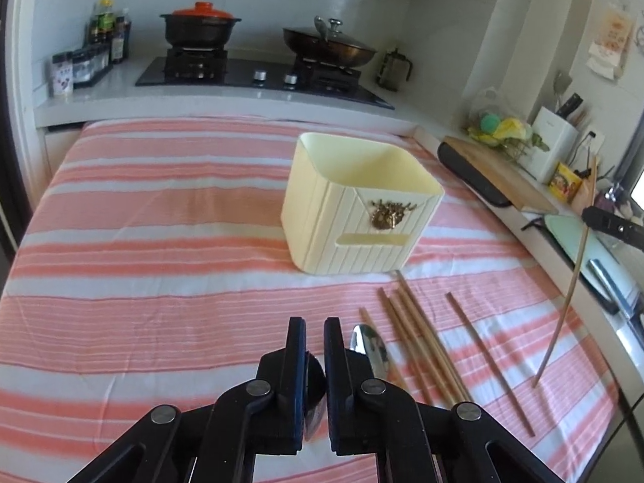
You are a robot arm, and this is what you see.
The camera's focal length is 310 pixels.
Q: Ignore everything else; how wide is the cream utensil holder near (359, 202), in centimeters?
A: about 17.8 centimeters
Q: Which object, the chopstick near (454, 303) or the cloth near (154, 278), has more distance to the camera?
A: the chopstick
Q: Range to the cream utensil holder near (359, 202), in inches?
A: about 11.8 inches
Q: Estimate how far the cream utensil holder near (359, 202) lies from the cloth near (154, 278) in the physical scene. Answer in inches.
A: about 9.0 inches
